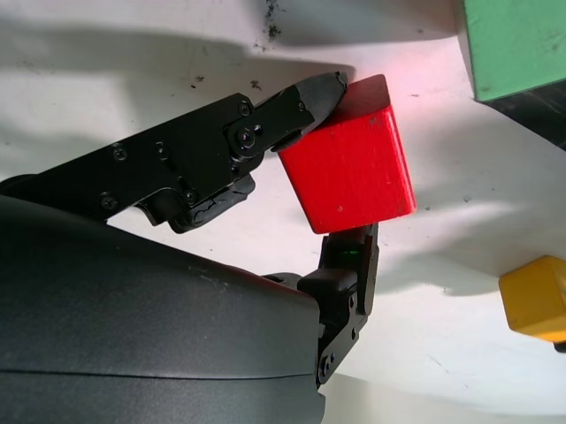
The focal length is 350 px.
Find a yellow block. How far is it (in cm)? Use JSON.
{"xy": [533, 289], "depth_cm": 26.4}
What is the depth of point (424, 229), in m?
0.26
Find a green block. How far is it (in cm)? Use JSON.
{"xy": [511, 39], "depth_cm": 10.2}
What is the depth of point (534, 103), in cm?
16.6
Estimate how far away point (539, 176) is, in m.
0.20
